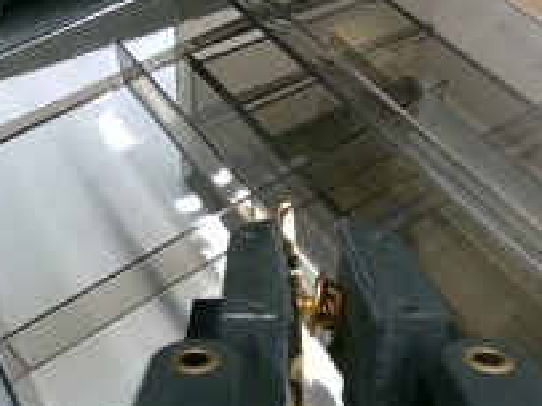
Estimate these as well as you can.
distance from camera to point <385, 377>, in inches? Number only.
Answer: 2.9
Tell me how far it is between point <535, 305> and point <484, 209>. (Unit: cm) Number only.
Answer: 2.1
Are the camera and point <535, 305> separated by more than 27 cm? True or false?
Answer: False
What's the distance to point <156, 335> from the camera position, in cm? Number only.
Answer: 20.8
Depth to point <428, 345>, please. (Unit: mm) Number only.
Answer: 73
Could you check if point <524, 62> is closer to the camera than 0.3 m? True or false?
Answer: True
